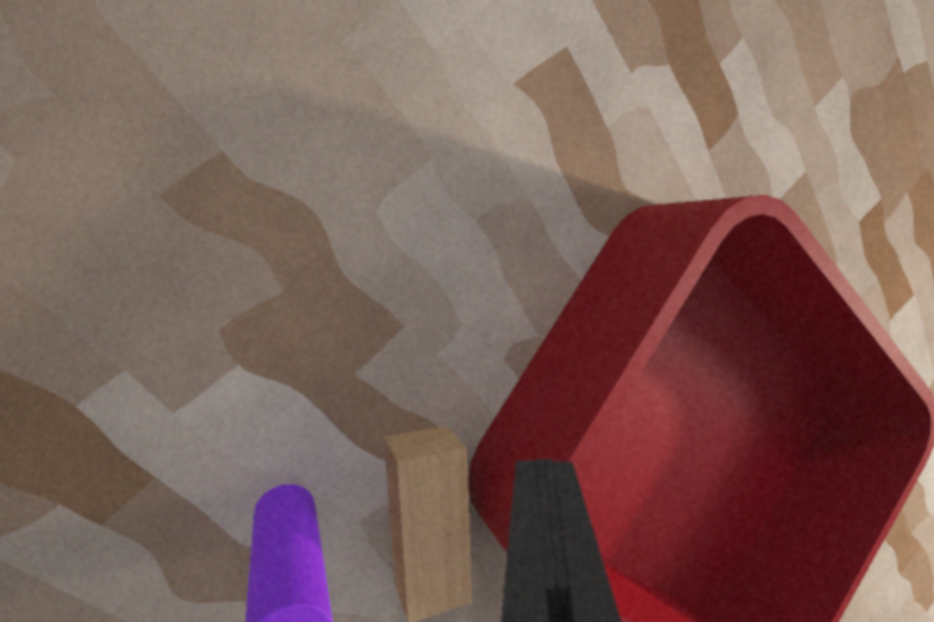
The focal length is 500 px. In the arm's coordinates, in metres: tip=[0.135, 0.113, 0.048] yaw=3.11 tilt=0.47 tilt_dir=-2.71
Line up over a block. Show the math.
Block: at (429, 521)
Spot straight below the gripper: (414, 366)
Gap right in the image ~ -0.001 m
Gap up in the image ~ -0.061 m
Image right, in the arm's axes = (cos(yaw), sin(yaw)) = (cos(3.11), sin(3.11)) = (-1.000, 0.032)
Image up, in the arm's axes = (-sin(yaw), cos(yaw)) = (-0.032, -1.000)
Move = gap right * image right + gap up * image up = -0.001 * (-1.000, 0.032) + (-0.061) * (-0.032, -1.000) = (0.003, 0.061) m
New position = tip + move = (0.135, 0.113) + (0.003, 0.061) = (0.138, 0.174) m
Distance to move = sqrt(0.003**2 + 0.061**2) = 0.061 m
Already lined up (within 0.02 m)? 0.061 >= 0.02, so no
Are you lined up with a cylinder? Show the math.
Cylinder: at (285, 587)
Spot straight below the gripper: (414, 366)
Gap right in the image ~ -0.058 m
Gap up in the image ~ -0.047 m
Image right, in the arm's axes = (cos(yaw), sin(yaw)) = (cos(3.11), sin(3.11)) = (-1.000, 0.032)
Image up, in the arm's axes = (-sin(yaw), cos(yaw)) = (-0.032, -1.000)
Move = gap right * image right + gap up * image up = -0.058 * (-1.000, 0.032) + (-0.047) * (-0.032, -1.000) = (0.060, 0.045) m
New position = tip + move = (0.135, 0.113) + (0.060, 0.045) = (0.195, 0.158) m
Distance to move = sqrt(0.060**2 + 0.045**2) = 0.075 m
Lined up (within 0.02 m)? 0.075 >= 0.02, so no
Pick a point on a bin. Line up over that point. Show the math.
Bin: at (721, 432)
Spot straight below the gripper: (414, 366)
Gap right in the image ~ 0.196 m
Gap up in the image ~ -0.060 m
Image right, in the arm's axes = (cos(yaw), sin(yaw)) = (cos(3.11), sin(3.11)) = (-1.000, 0.032)
Image up, in the arm's axes = (-sin(yaw), cos(yaw)) = (-0.032, -1.000)
Move = gap right * image right + gap up * image up = 0.196 * (-1.000, 0.032) + (-0.060) * (-0.032, -1.000) = (-0.194, 0.066) m
New position = tip + move = (0.135, 0.113) + (-0.194, 0.066) = (-0.059, 0.179) m
Distance to move = sqrt((-0.194)**2 + 0.066**2) = 0.205 m
Already lined up (within 0.02 m)? 0.205 >= 0.02, so no
